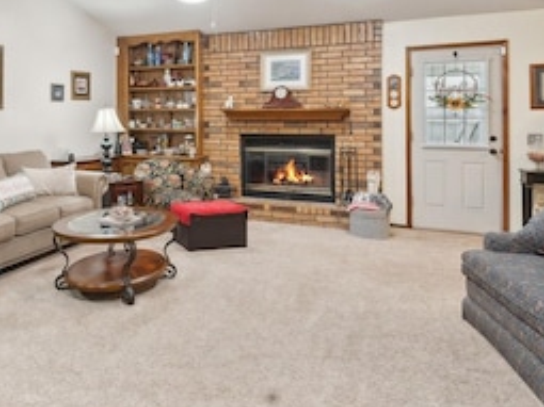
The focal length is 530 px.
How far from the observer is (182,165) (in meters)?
6.81

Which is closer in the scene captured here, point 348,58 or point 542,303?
point 542,303

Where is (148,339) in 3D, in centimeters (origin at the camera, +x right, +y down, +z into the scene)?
(-72, 76, 299)

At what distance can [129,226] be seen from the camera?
3.64 m

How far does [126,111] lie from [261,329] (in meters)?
4.75

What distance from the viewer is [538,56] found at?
248 inches

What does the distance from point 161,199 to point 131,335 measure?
11.4 feet

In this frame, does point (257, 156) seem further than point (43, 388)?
Yes

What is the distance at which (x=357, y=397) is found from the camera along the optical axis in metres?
2.64

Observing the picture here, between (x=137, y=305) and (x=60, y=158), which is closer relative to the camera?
(x=137, y=305)

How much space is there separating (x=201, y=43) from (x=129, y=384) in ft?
17.7

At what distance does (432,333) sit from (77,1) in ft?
17.0

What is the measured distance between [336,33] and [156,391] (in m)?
5.26

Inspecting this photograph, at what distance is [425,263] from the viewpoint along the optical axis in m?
5.15

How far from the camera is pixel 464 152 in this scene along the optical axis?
21.7 ft

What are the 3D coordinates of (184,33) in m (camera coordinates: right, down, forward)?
(-1.18, -2.29, 6.82)

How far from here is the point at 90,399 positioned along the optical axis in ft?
7.58

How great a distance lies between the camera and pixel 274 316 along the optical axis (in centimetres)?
355

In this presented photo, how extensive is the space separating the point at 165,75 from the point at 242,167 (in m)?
1.68

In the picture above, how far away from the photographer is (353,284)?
437 centimetres

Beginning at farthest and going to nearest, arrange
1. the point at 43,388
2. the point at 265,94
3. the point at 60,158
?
the point at 265,94 > the point at 60,158 > the point at 43,388

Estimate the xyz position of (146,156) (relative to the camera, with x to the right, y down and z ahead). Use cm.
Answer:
(-172, -63, 694)

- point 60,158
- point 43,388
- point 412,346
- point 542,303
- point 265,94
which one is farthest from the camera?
point 265,94
